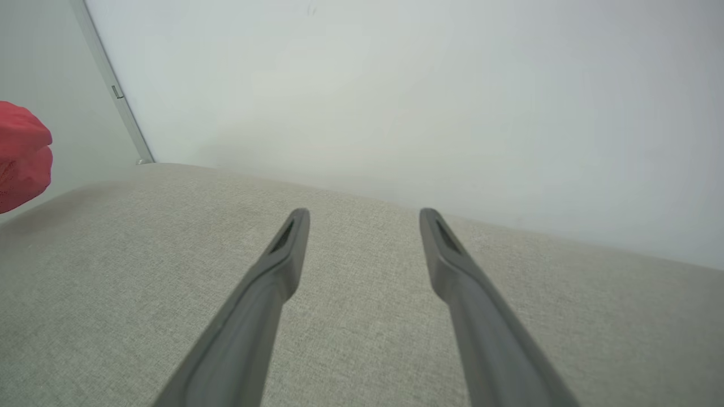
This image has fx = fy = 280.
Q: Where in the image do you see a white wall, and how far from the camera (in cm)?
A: <395, 84>, 48.1cm
